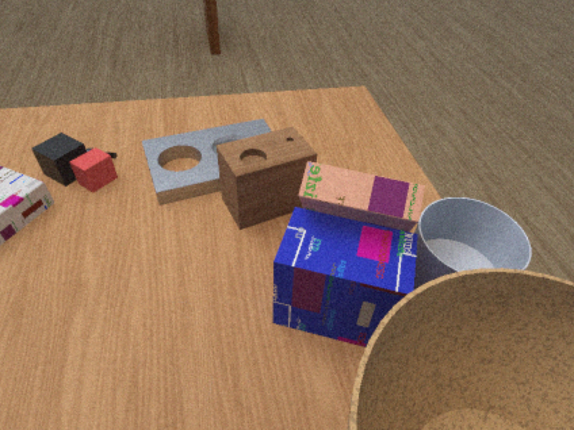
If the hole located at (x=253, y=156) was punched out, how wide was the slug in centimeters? 2.2 cm
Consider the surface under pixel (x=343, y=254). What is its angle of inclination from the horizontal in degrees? 0 deg
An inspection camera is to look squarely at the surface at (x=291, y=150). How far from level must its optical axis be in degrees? 90 deg
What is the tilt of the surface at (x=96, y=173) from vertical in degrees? 1 deg
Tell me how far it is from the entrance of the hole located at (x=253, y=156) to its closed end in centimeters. 0.7 cm
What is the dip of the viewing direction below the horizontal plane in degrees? 46 deg
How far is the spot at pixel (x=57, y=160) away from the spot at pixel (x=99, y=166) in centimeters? 3.4 cm
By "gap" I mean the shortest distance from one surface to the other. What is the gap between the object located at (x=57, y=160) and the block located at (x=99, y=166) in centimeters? 0.7 cm
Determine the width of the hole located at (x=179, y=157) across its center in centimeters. 4.0 cm
